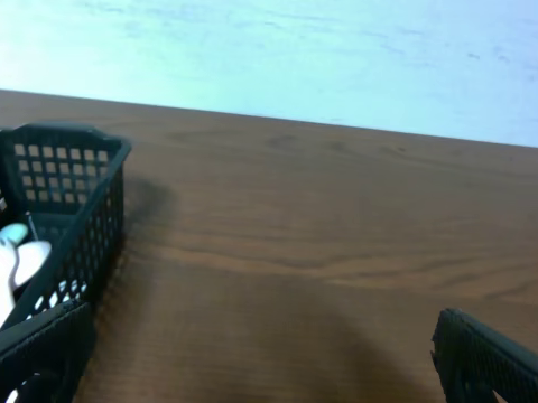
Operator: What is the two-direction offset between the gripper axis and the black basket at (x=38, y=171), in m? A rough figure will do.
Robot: 0.20 m left, 0.04 m down.
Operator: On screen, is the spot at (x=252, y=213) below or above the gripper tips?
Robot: Above.
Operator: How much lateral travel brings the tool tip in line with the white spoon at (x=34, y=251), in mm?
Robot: 187 mm left.
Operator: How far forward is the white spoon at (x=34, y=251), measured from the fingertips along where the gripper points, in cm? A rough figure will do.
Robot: 18 cm.
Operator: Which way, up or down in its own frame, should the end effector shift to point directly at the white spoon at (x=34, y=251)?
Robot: Down.
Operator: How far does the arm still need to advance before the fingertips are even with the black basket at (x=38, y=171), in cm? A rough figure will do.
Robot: 23 cm.
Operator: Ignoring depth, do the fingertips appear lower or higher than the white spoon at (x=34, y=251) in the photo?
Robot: Lower.
